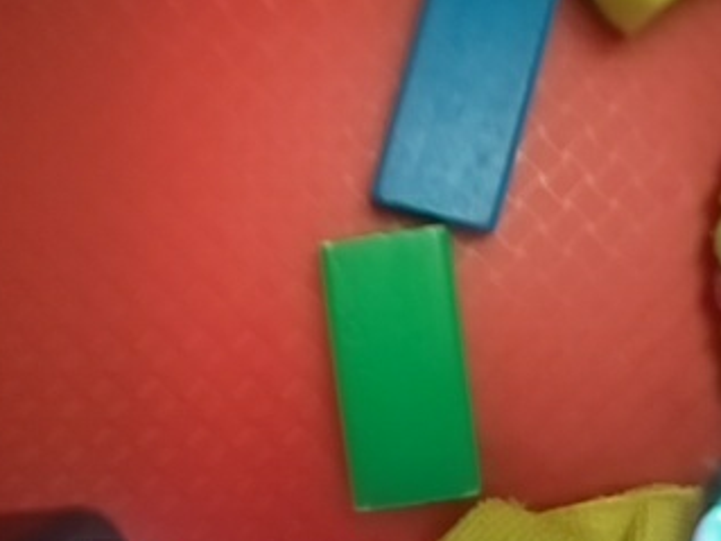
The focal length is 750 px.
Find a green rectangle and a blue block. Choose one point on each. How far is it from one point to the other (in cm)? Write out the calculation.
Green rectangle: at (401, 370), depth ≈ 16.0 cm
Blue block: at (468, 87), depth ≈ 16.1 cm
Difference in the image plane ≈ 6.3 cm
Depth difference = 16.1 - 16.0 = 0.1 cm
Total distance = √(difference in the image plane² + depth difference²) = √(6.3² + 0.1²) = 6.3 cm
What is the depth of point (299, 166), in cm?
17.2
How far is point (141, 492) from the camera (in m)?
0.171
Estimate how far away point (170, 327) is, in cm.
17.1
